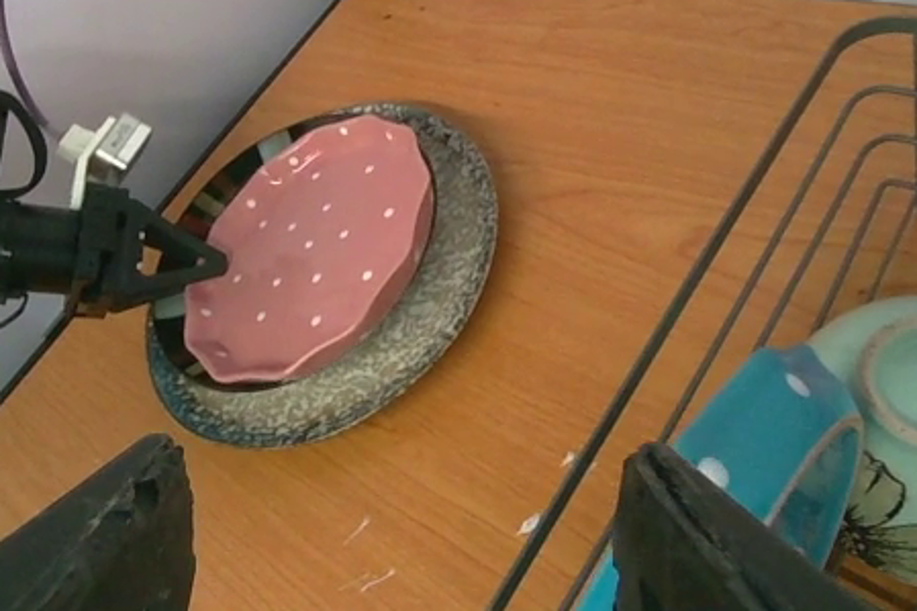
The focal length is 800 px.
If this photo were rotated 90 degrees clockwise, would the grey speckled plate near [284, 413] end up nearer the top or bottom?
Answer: top
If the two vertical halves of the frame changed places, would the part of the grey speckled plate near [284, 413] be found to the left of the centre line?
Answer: no
